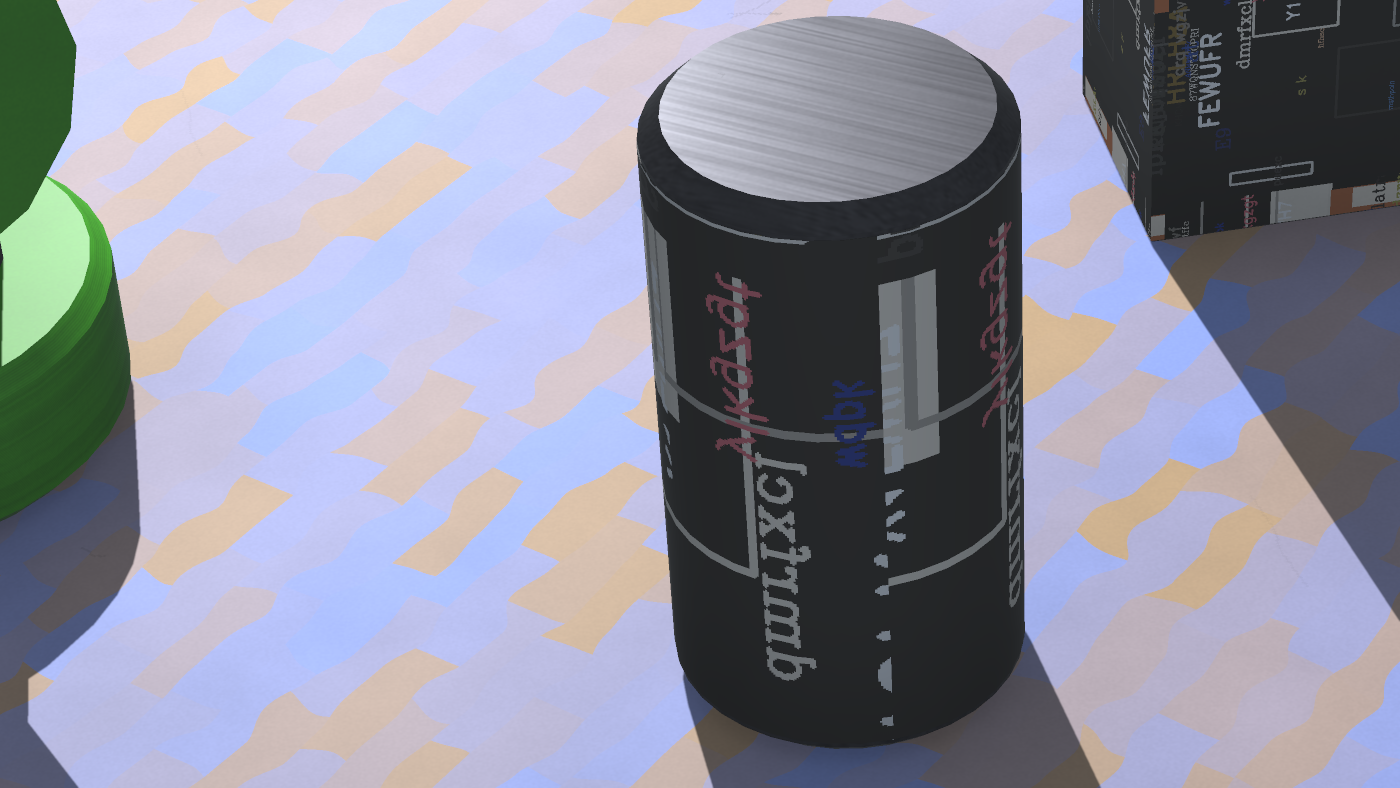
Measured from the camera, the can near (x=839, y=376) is 677 millimetres away.
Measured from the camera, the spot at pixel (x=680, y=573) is 729 millimetres away.
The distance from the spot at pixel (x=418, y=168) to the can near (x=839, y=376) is 239 millimetres.
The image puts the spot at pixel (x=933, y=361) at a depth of 680 millimetres.
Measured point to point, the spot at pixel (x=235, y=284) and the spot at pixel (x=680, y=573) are 174 millimetres apart.
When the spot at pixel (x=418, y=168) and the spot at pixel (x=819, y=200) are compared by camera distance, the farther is the spot at pixel (x=418, y=168).
